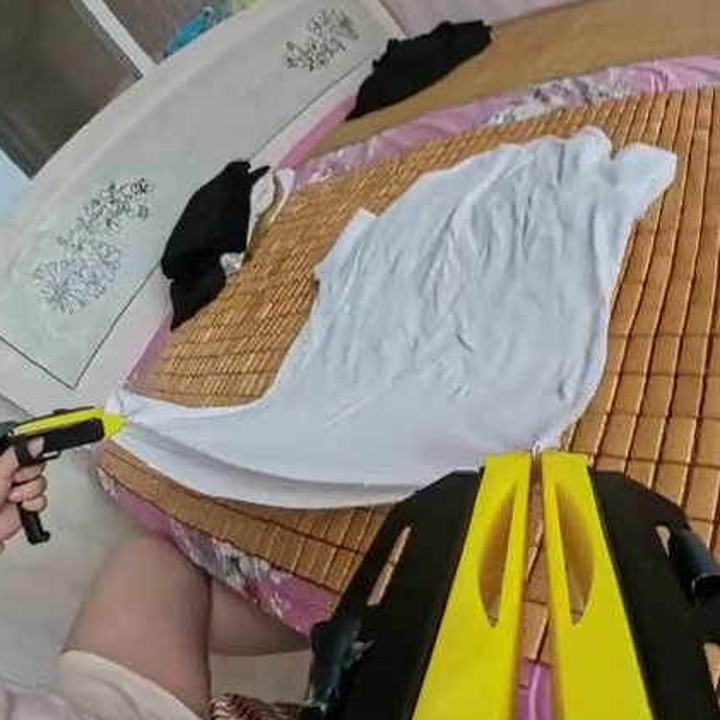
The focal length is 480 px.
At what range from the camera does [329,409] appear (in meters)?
0.535

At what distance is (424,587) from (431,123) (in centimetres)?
110.9

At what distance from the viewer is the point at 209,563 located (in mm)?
570

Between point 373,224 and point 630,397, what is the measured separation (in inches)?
20.97

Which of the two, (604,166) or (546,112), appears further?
(546,112)

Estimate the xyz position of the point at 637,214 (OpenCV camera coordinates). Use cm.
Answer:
(28.0, -16.8, 44.6)

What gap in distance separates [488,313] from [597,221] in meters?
0.161

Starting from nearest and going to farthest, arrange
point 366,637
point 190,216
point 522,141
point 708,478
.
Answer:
point 366,637 → point 708,478 → point 522,141 → point 190,216

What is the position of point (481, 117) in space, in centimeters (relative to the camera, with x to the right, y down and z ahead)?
(20.8, -49.4, 89.9)

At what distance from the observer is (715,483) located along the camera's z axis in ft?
0.776

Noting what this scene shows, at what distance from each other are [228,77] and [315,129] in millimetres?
331

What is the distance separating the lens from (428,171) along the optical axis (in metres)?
0.834

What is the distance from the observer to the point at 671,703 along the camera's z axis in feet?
0.141

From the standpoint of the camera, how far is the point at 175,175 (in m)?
1.318

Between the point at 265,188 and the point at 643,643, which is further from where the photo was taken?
the point at 265,188

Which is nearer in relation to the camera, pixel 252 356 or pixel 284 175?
pixel 252 356

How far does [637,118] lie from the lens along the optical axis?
58.2cm

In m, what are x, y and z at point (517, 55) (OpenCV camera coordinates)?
(0.344, -0.825, 1.120)

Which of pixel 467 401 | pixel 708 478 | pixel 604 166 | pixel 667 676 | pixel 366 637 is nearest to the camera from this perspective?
pixel 667 676

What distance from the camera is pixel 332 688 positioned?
62 mm

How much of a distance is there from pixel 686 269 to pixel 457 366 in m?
0.237

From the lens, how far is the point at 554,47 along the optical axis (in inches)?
40.34

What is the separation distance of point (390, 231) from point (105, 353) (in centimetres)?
85.1
